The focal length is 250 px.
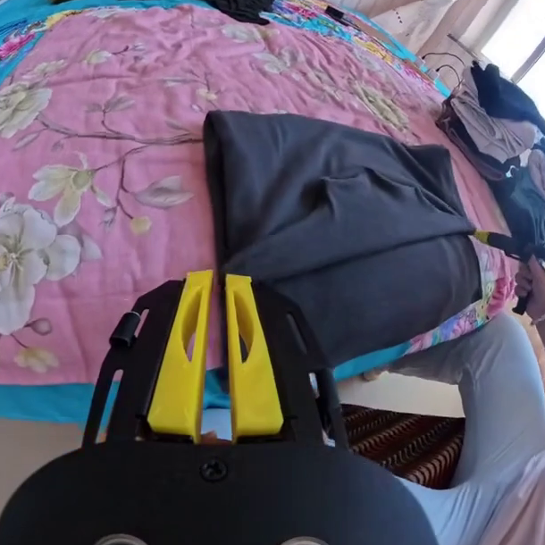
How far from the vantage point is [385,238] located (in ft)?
1.008

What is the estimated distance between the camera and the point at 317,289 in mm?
247

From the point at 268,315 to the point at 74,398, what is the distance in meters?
0.219

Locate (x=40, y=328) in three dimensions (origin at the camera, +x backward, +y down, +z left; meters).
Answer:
(-0.144, 0.048, 0.187)

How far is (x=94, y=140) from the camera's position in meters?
0.199

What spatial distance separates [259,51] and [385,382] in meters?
1.179

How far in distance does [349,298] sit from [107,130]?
1.054ft

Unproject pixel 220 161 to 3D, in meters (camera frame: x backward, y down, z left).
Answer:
(-0.237, -0.114, 0.050)

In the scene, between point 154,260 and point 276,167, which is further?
point 276,167

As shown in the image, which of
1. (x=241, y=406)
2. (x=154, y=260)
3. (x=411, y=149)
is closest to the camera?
(x=241, y=406)

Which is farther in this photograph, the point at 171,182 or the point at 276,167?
the point at 276,167

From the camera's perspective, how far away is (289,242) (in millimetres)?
237

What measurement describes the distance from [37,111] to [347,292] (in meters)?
0.447

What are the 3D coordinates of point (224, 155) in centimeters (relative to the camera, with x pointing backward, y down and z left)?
(-22.7, -11.5, 4.4)

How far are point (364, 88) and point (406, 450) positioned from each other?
2.587 ft

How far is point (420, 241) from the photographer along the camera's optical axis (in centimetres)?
34.3

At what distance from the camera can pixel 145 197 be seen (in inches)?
8.21

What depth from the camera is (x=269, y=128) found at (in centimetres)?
26.6

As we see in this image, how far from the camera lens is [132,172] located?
0.684 ft

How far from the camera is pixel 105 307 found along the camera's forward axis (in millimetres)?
172

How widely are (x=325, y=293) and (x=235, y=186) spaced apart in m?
0.135

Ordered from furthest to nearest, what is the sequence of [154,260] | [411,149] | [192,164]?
[411,149] > [192,164] > [154,260]

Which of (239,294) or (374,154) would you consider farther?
(374,154)
